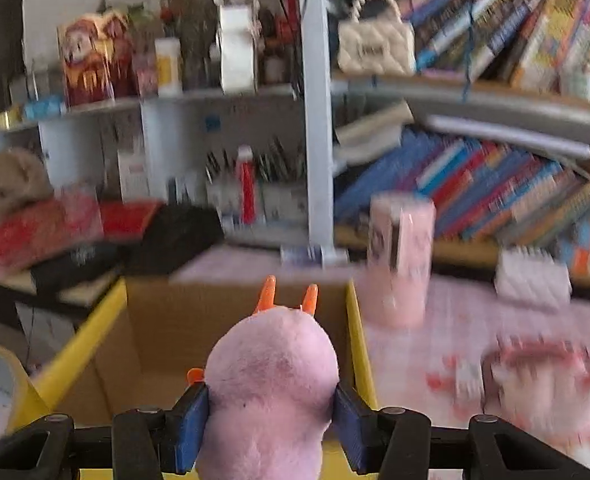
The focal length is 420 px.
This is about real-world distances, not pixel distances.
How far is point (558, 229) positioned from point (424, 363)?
1.352 ft

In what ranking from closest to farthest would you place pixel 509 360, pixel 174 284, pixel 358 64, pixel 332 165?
pixel 174 284 < pixel 509 360 < pixel 358 64 < pixel 332 165

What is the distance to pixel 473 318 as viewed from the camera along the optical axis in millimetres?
559

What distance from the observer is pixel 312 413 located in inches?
4.76

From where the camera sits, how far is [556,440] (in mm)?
319

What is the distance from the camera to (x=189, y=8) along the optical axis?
821 mm

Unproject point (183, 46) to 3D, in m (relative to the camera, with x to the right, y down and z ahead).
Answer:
(-0.237, -0.434, 0.844)

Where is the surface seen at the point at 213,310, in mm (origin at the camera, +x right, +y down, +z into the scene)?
(-85, 73, 433)

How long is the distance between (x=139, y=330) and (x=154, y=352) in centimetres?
3.8

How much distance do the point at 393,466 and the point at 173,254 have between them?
702 mm

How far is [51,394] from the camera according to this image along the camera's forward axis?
0.246m

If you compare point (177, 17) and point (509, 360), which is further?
point (177, 17)

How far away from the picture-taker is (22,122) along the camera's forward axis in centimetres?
105.0

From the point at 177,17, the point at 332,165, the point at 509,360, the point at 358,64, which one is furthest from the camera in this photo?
the point at 177,17

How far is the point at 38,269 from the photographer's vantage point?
2.074 feet

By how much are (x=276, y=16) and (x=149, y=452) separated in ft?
2.799

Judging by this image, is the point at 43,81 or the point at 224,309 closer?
the point at 224,309

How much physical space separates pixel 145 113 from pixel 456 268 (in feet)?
2.337

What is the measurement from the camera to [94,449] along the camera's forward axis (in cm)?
7.7

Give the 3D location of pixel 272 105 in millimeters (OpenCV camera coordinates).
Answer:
(-52, -335, 1012)

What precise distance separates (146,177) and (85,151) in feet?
1.217

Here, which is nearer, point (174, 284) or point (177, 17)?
point (174, 284)

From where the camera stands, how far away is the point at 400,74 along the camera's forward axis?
624 mm
